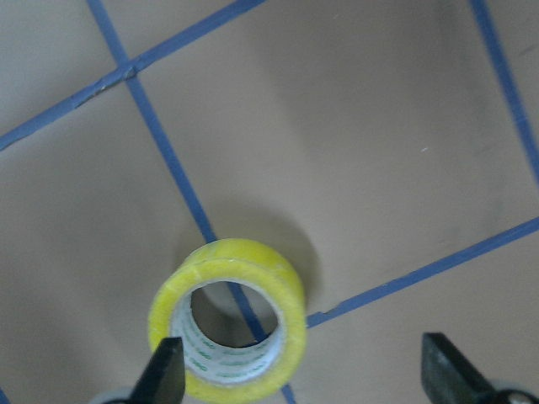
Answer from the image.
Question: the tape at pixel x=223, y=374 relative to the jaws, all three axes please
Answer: Left by 1.9 inches, then down by 3.3 inches, then forward by 4.7 inches

